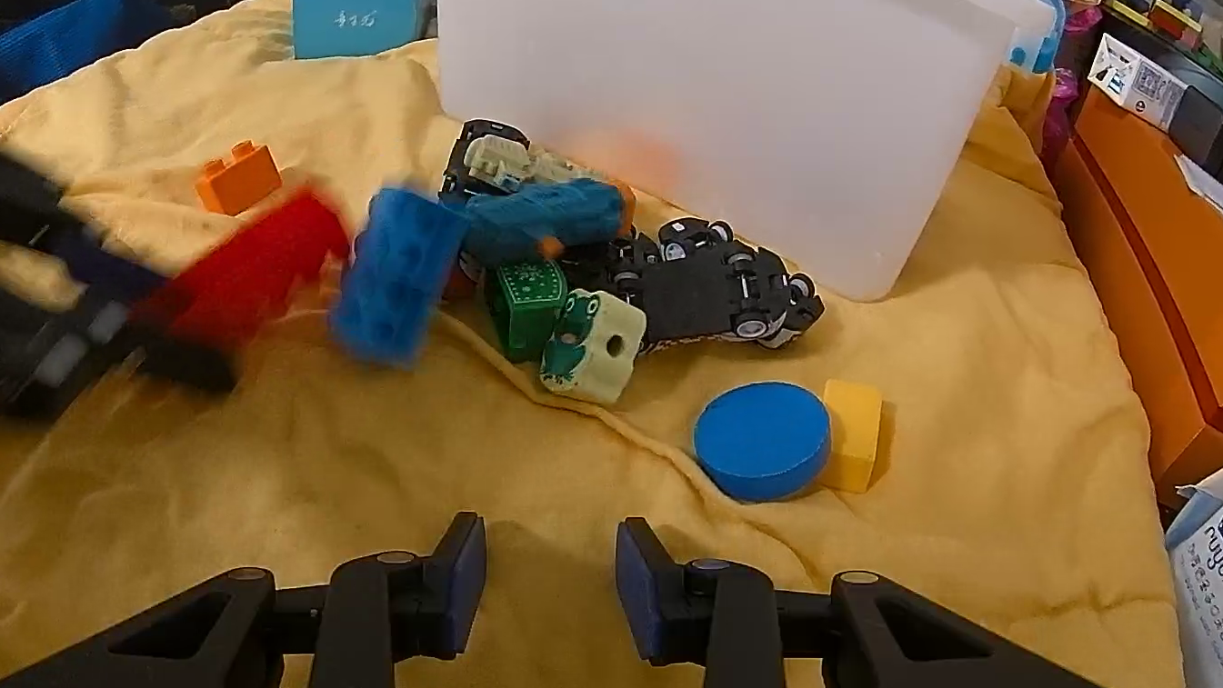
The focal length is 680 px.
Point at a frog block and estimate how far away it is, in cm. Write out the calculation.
Location: (590, 345)
Edge pixels: (572, 399), (616, 297)
Apparent size = √((616 − 572)² + (399 − 297)²) = 111 px
True size ≈ 3.0 cm
Distance from the camera = focal length × true size / apparent size = 680 × 3.0 / 111 = 18.4 cm
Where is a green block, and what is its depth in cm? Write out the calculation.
Location: (526, 304)
Edge pixels: (517, 264), (544, 347)
Apparent size = √((544 − 517)² + (347 − 264)²) = 87 px
True size ≈ 2.5 cm
Distance from the camera = focal length × true size / apparent size = 680 × 2.5 / 87 = 19.5 cm
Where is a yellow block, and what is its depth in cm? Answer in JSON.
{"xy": [853, 436], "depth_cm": 17.2}
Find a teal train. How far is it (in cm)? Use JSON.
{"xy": [548, 210], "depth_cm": 19.7}
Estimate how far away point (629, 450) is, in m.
0.18
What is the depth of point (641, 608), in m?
0.10
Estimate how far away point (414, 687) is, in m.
0.13
